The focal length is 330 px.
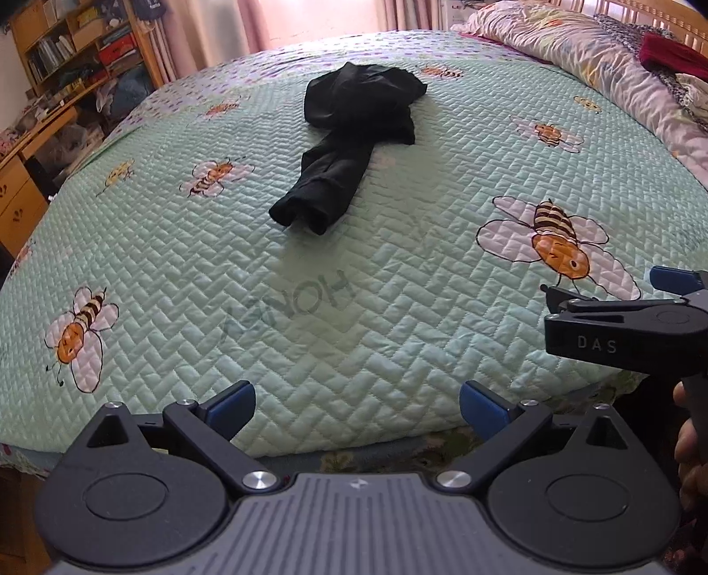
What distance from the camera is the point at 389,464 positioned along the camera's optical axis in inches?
9.11

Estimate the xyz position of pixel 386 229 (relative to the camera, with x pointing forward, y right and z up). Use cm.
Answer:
(34.0, 2.9, 8.0)

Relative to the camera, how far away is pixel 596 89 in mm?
621

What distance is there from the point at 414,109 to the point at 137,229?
0.516 m

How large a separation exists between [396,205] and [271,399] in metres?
0.246

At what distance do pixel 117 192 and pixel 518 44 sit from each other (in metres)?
1.385

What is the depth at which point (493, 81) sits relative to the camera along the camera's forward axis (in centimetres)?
63.8

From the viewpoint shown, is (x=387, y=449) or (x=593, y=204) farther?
(x=593, y=204)

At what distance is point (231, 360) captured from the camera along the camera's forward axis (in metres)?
0.269

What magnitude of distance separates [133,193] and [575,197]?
723mm

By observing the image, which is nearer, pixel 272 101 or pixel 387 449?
pixel 387 449

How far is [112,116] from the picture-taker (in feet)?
4.893

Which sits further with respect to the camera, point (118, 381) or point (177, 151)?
point (177, 151)

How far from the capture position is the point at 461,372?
24.3 centimetres

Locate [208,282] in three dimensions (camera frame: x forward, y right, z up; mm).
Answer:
(324, -158, 25)

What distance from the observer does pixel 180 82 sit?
1134 millimetres

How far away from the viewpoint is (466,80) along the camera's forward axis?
0.646 m
